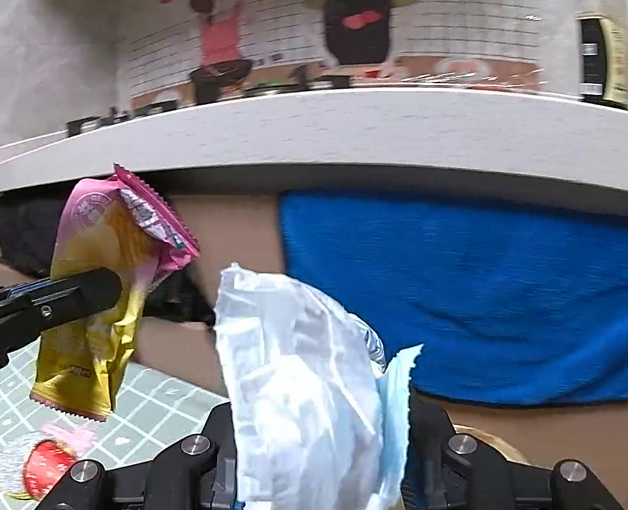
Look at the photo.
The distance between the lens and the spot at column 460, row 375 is 0.289 m.
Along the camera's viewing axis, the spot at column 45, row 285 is 0.130 m out.
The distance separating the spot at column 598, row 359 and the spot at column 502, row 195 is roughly 0.155 m.
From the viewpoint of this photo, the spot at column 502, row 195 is 0.240 m away.
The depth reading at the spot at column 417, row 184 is 0.262 m.
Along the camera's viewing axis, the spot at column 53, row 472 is 0.253 m out.
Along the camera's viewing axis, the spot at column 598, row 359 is 0.230 m out.
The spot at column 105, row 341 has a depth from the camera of 0.150 m.
